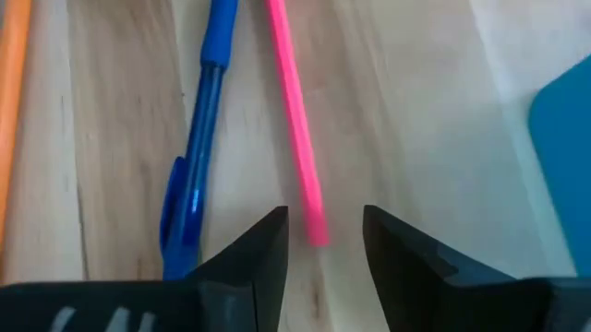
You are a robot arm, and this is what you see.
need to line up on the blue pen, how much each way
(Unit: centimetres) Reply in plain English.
Go 5.3 centimetres to the left and 0.0 centimetres down.
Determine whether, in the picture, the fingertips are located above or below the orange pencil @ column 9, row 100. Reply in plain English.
The fingertips appear below the orange pencil @ column 9, row 100 in the picture.
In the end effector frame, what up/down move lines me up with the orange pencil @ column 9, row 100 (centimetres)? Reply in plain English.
You need 4.0 centimetres up.
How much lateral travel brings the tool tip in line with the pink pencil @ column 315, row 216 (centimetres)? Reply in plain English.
0.5 centimetres to the left, approximately.
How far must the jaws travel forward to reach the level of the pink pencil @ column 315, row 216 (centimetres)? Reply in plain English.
Looks like 0.6 centimetres.
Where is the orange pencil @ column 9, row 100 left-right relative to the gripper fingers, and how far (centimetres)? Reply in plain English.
Roughly 12.3 centimetres to the left.
